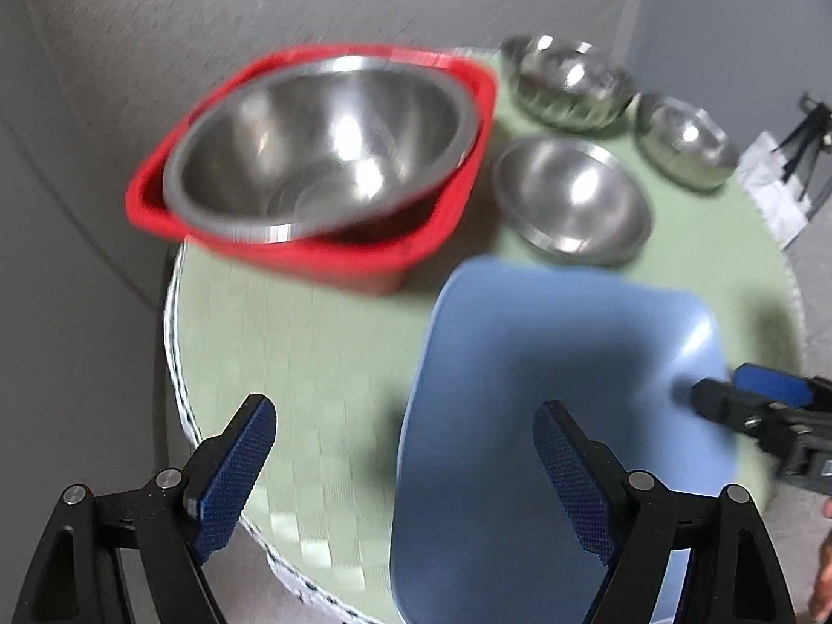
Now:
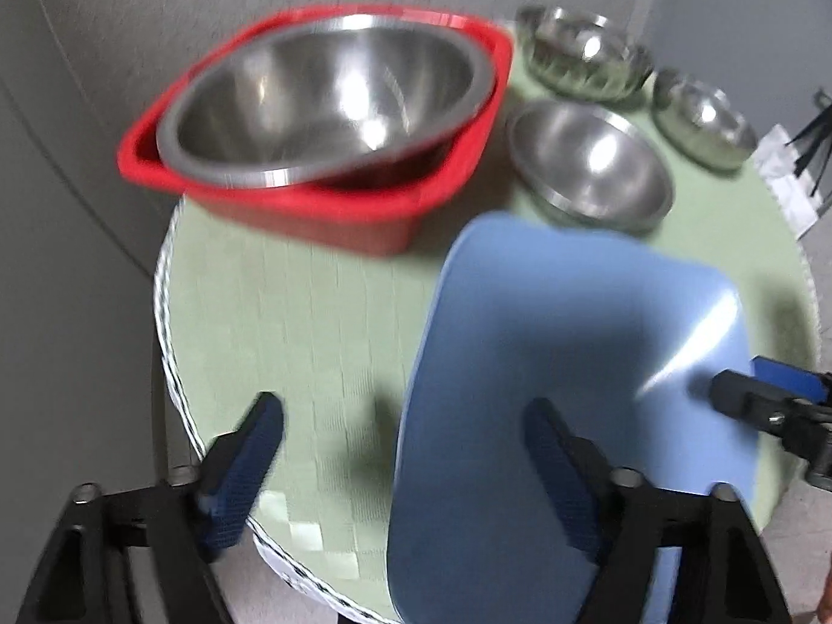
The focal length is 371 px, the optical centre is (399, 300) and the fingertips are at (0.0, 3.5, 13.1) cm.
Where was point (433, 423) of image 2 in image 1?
[431, 440]
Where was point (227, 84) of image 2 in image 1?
[225, 128]
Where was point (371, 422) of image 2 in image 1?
[372, 446]
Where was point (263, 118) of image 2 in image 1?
[262, 162]
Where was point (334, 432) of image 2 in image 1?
[338, 456]
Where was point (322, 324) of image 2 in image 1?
[324, 358]
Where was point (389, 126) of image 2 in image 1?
[381, 166]
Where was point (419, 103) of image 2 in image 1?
[409, 145]
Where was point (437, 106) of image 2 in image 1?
[426, 149]
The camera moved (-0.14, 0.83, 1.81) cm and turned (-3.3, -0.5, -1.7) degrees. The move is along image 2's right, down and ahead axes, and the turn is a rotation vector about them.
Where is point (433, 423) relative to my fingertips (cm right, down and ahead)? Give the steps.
In image 1: (431, 440)
Lens distortion: small
With the camera's turn undone = (431, 440) rotated by (3.3, 0.5, 1.7) degrees = (430, 417)
Shift in y = 417 - 423 = -6 px, too small to triangulate
Estimated depth ≈ 12.2 cm
Right of the camera ≈ 1.2 cm
Down from the camera ≈ 4.2 cm
From the fingertips = (right, down, depth) - fingertips = (1.2, 4.2, 12.2) - (0.0, 3.5, 13.1) = (1.2, 0.7, -0.9) cm
Between the fingers? yes
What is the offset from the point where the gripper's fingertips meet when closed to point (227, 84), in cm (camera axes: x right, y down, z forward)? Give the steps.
In image 1: (225, 128)
Lens distortion: too large to triangulate
Estimated depth ≈ 21.9 cm
Right of the camera ≈ -12.8 cm
Down from the camera ≈ -16.1 cm
From the fingertips = (right, down, depth) - fingertips = (-12.8, -16.1, 21.9) - (0.0, 3.5, 13.1) = (-12.8, -19.6, 8.8) cm
Between the fingers? no
